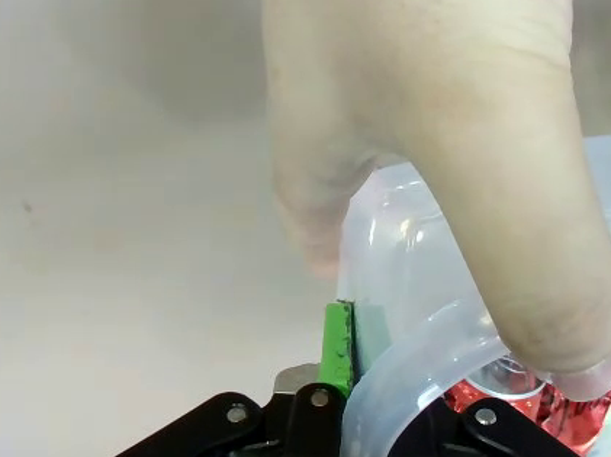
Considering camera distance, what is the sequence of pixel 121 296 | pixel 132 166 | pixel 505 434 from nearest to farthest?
pixel 505 434
pixel 132 166
pixel 121 296

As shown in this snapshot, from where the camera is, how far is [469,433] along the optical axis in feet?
0.32

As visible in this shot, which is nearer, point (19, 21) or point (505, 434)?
point (505, 434)

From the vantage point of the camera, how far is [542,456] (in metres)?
0.09

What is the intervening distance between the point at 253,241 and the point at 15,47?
0.21m

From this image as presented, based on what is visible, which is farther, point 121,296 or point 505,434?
point 121,296

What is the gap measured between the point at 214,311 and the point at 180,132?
14.1 cm

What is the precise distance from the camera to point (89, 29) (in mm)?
293

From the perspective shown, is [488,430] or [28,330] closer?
[488,430]

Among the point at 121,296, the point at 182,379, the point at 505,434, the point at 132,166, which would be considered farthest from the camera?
the point at 182,379

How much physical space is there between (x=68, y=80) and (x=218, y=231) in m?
0.15

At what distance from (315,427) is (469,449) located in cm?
3.2

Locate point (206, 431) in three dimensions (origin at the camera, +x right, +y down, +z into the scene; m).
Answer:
(-0.020, 0.040, 0.098)

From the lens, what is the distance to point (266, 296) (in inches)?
15.79

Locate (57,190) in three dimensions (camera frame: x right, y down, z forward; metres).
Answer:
(-0.169, -0.025, 0.331)

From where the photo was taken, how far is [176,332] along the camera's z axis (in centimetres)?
39.9

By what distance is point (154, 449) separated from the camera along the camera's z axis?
0.09m

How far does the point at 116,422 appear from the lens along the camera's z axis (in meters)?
0.43

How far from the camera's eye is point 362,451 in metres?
0.10

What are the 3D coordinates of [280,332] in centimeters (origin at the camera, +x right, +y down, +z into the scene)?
(-2.0, 8.4, 41.9)

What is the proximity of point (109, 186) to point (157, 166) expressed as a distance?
0.04m

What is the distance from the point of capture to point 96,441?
432 mm
